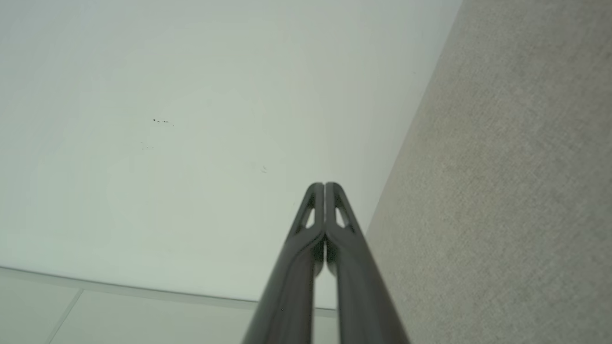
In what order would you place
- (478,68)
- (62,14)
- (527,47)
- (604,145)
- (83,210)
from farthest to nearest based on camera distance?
(83,210) > (62,14) > (478,68) > (527,47) > (604,145)

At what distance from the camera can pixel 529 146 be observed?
0.18 meters

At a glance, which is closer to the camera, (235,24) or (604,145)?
(604,145)

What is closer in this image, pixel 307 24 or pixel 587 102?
pixel 587 102

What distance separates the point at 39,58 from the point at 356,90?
60.5 centimetres

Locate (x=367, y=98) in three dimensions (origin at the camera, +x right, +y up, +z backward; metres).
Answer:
(0.128, 0.155, -0.586)

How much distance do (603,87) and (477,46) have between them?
0.14 meters

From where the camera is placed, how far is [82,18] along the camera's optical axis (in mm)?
502

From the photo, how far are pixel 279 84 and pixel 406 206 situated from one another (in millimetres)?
343

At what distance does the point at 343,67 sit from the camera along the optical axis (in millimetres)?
561

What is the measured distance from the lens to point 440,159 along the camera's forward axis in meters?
0.29

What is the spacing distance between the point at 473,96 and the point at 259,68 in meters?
0.40

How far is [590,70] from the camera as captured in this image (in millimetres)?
142

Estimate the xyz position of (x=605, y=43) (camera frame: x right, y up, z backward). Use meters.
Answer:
(0.161, 0.069, -0.136)

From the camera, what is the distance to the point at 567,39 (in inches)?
6.27

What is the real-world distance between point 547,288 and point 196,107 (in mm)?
589

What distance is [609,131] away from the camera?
0.13 m

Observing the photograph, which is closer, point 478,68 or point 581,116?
point 581,116

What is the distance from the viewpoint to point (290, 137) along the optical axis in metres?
0.60

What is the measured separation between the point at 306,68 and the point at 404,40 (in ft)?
0.64

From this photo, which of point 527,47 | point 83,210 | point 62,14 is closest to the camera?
point 527,47

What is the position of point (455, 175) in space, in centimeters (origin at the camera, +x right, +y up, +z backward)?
(14.0, -0.3, -25.6)

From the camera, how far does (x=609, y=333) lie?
117 mm
